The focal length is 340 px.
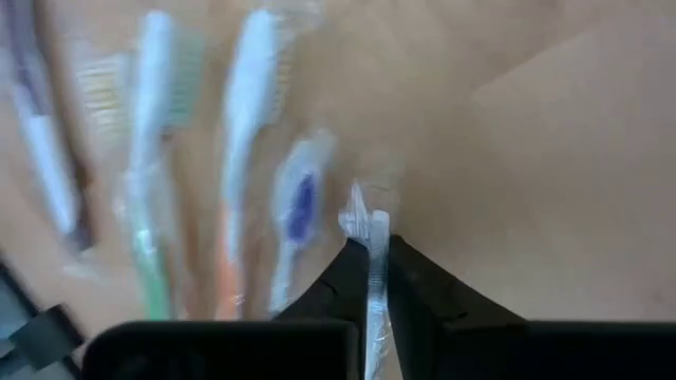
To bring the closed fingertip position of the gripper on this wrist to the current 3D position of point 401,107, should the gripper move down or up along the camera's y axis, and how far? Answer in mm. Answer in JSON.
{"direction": "up", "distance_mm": 43}

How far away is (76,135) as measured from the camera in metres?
0.140

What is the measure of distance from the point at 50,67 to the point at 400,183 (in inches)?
5.66

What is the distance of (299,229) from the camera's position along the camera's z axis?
4.18 inches

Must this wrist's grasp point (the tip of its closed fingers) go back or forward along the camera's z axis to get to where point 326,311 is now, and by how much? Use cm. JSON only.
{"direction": "back", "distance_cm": 4.9}

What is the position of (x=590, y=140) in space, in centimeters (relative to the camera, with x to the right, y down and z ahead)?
(6.6, -1.3, 8.8)

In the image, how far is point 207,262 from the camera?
140 mm

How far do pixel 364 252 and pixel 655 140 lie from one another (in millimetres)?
78

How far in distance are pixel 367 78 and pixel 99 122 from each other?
4.31 inches

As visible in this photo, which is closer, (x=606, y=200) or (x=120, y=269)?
(x=606, y=200)

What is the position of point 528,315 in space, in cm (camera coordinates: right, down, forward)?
(5.9, 3.9, 10.6)

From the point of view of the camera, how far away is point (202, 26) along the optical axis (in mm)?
110

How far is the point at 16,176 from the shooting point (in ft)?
0.522

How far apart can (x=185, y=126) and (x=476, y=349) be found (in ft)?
0.363

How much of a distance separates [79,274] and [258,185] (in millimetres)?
118

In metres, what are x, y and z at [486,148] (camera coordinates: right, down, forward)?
(0.041, -0.012, 0.096)

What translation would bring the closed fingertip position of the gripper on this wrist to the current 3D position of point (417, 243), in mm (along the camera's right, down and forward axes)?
(15, -2, 1)

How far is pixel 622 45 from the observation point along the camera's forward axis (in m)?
0.080

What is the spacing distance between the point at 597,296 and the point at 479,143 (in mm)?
57

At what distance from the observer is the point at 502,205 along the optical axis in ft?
0.325

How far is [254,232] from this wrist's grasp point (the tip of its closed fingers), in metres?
0.047

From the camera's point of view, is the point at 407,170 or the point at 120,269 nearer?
the point at 407,170

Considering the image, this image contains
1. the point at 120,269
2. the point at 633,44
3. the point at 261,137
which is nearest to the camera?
the point at 633,44

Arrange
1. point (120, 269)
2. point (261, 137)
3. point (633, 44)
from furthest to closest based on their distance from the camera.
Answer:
point (120, 269) → point (261, 137) → point (633, 44)

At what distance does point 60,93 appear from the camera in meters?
0.136

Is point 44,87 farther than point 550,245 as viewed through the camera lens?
Yes

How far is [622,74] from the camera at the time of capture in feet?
0.269
